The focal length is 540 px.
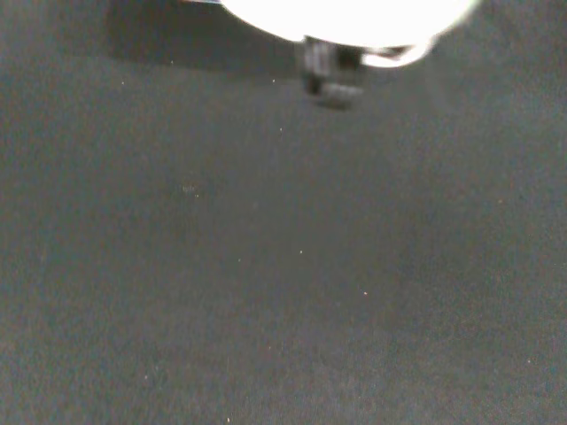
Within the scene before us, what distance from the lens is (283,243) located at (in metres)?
0.27

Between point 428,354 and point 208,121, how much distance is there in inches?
6.22

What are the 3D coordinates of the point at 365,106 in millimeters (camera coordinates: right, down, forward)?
(40, -54, 276)

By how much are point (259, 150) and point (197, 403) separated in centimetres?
12.7

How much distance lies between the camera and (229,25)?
0.29m

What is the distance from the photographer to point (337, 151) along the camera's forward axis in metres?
0.27

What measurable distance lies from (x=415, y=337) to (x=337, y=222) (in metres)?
0.07

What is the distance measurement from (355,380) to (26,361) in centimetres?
16.0

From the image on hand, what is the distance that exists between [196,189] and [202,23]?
0.09m

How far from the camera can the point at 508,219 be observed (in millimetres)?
259

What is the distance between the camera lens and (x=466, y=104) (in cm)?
27.1

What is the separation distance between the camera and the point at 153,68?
0.950 ft

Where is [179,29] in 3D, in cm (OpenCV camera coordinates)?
(-5.7, -9.9, 29.2)

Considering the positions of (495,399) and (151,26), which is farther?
(151,26)

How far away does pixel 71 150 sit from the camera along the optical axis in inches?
11.25

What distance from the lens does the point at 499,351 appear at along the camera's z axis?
249 mm

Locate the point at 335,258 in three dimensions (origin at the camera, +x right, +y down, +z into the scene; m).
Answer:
(0.024, 0.022, 0.263)

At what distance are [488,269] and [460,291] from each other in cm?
1.7

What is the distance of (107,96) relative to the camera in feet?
0.95
